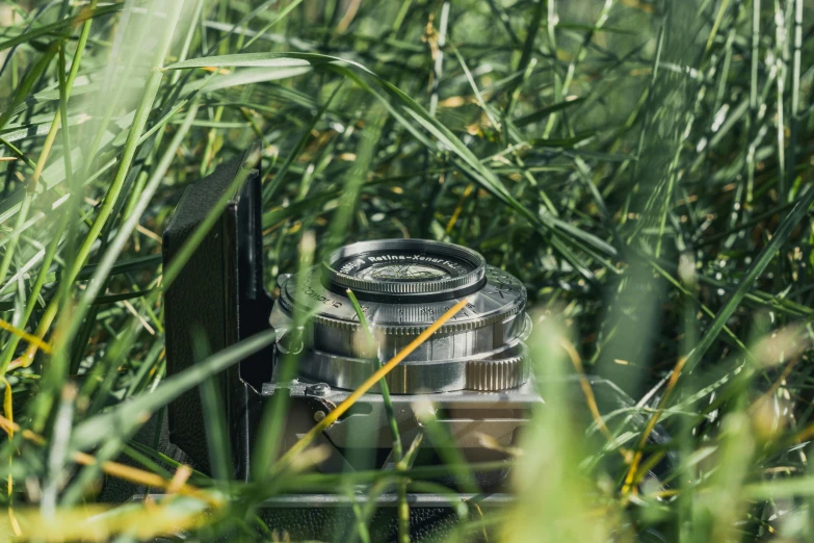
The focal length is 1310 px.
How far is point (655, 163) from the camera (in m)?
0.319
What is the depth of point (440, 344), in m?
0.246
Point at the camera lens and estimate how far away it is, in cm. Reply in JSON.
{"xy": [407, 312], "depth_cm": 24.7}
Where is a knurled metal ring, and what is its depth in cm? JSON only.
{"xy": [405, 260], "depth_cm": 27.3}
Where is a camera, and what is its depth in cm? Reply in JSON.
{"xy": [347, 358], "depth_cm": 24.6}
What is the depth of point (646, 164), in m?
0.323
